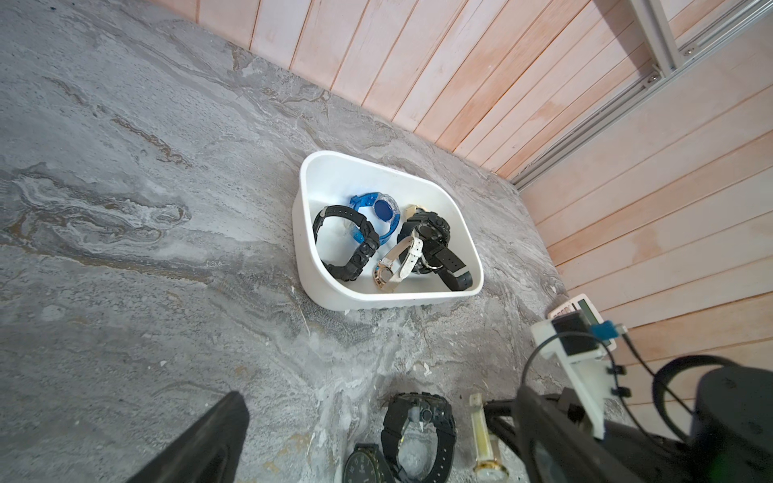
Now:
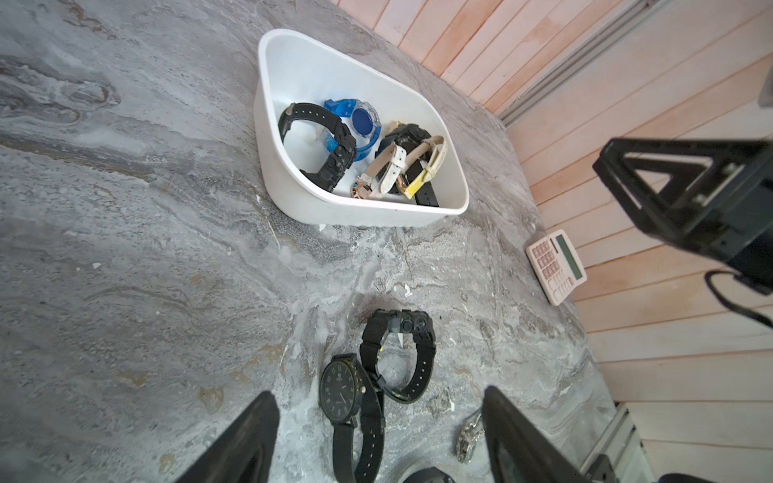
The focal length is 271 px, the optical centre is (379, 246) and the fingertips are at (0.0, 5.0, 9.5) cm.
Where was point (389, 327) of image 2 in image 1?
[409, 416]
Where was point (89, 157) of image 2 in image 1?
[165, 268]
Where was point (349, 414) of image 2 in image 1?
out of view
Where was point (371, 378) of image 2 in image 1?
[392, 470]
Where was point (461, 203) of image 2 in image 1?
[476, 284]
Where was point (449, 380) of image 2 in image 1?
[472, 467]
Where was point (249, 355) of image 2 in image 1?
[280, 444]
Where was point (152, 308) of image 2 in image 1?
[202, 401]
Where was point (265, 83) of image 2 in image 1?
[304, 195]
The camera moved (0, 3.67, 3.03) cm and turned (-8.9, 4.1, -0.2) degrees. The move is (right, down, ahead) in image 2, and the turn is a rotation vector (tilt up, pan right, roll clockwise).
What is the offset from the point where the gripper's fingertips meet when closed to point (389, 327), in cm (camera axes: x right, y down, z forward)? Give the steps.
In image 1: (409, 416)
Lens distortion: small, but non-square pixels can throw off triangulation
Estimated depth ~ 22.1 cm
Right of the camera ~ 0.8 cm
Down from the camera ~ 6.2 cm
Offset = (right, down, depth) - fingertips = (0.8, 6.2, 22.1) - (0.0, 5.0, 9.5) = (0.8, 1.2, 12.6) cm
Would closing now pinch that exact spot? no
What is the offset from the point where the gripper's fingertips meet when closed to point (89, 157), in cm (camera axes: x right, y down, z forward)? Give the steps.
In image 1: (165, 268)
Lens distortion: small, but non-square pixels can throw off triangulation
Estimated depth ~ 17.5 cm
Right of the camera ~ -18.8 cm
Down from the camera ~ -5.4 cm
Offset = (right, down, depth) - fingertips = (-18.8, -5.4, 17.5) - (0.0, 5.0, 9.5) = (-18.8, -10.4, 8.0) cm
Would closing now pinch that exact spot? no
